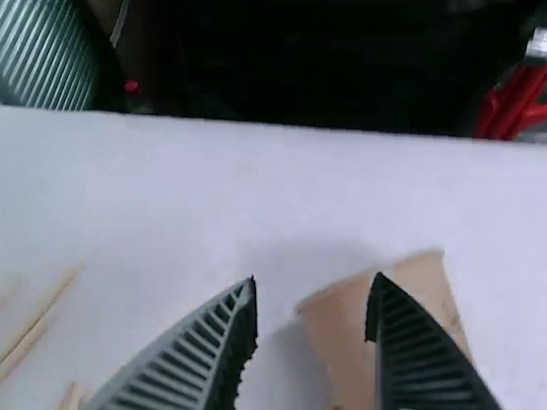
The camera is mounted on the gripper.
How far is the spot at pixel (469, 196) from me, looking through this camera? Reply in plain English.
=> 0.279 meters from the camera.
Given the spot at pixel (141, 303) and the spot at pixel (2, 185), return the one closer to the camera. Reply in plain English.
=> The spot at pixel (141, 303) is nearer the lens.
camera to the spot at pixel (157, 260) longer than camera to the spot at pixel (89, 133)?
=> Nope.
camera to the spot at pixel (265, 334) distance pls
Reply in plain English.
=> Approximately 0.240 meters.
